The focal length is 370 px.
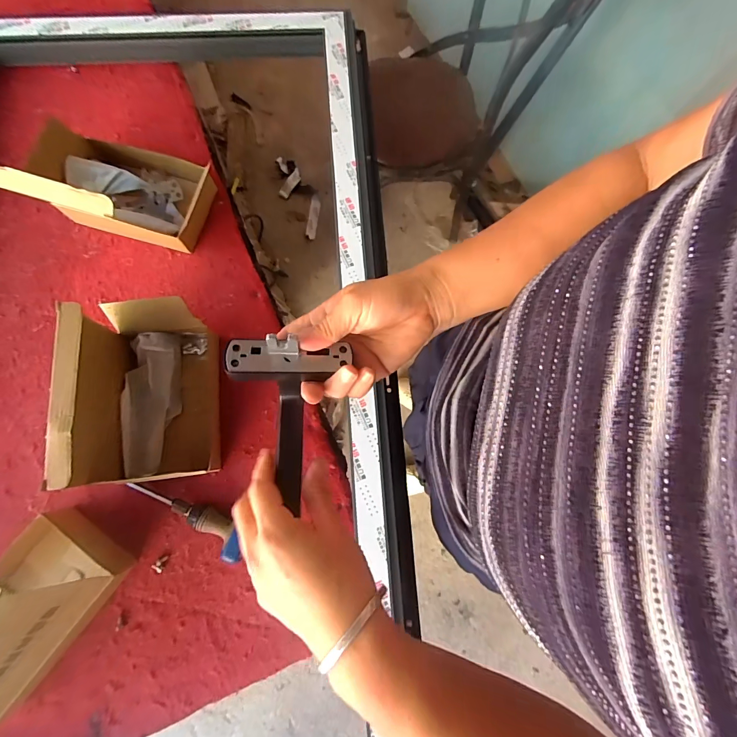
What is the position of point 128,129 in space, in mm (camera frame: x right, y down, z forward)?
(-384, -382, 594)

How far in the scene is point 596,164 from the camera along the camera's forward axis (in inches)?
11.92

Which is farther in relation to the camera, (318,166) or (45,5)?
(318,166)

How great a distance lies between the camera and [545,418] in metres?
0.185

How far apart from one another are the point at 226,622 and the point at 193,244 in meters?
0.512

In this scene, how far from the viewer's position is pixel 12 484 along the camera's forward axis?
1.585 feet

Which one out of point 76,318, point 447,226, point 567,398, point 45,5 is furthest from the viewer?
point 447,226

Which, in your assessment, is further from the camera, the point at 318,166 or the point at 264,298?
the point at 318,166

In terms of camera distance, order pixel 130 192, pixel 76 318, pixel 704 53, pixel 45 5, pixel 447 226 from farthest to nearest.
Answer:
1. pixel 447 226
2. pixel 704 53
3. pixel 45 5
4. pixel 130 192
5. pixel 76 318

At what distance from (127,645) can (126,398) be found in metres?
0.293

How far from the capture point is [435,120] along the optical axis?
3.590 feet

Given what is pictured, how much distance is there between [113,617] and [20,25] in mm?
864

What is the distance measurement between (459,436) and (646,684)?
22.4cm

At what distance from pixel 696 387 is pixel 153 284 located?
61.0 cm

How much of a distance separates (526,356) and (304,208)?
1.524 meters

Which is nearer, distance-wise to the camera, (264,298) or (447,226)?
(264,298)

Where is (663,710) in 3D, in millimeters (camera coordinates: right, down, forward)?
(105, 122, 132)

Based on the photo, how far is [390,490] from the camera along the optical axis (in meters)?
0.453

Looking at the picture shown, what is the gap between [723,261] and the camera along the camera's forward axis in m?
0.146

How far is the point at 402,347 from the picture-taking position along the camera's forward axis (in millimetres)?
313

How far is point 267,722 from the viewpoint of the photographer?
3.436ft

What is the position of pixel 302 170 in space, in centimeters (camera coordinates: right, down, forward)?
(-27.6, -82.3, 154.3)

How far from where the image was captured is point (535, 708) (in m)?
0.260
